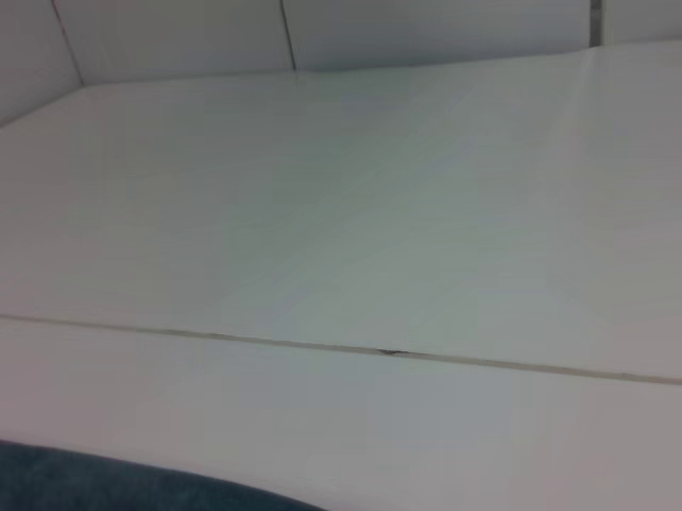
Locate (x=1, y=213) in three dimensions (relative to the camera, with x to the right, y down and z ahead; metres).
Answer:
(-0.322, -0.041, 0.605)

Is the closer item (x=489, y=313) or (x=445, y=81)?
(x=489, y=313)

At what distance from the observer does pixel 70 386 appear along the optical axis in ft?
1.205

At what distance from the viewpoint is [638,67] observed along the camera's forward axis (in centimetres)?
61.3

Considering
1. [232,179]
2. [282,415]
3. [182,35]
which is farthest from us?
[182,35]

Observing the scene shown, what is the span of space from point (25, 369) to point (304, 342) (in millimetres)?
173

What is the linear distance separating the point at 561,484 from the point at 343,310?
16.3 centimetres

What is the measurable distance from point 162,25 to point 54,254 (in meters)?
0.406

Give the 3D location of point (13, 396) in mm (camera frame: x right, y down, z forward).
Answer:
(-189, 79, 368)

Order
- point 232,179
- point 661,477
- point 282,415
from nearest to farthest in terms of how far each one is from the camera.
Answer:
point 661,477 < point 282,415 < point 232,179

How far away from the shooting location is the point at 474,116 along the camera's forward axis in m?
0.581

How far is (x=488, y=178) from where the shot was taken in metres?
0.477

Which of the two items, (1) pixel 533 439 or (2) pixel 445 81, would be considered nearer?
(1) pixel 533 439

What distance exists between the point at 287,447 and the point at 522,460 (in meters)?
0.104

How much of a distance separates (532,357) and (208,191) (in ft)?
1.138

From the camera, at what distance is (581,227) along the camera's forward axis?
15.75 inches

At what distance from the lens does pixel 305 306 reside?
39.3 centimetres

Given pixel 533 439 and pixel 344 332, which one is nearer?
pixel 533 439

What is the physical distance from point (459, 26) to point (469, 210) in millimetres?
337

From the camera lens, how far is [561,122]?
1.754 ft

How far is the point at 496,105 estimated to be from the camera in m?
0.591

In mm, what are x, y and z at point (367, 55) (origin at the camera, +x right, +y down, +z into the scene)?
(22, -234, 752)

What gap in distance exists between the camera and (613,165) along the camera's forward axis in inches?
18.06
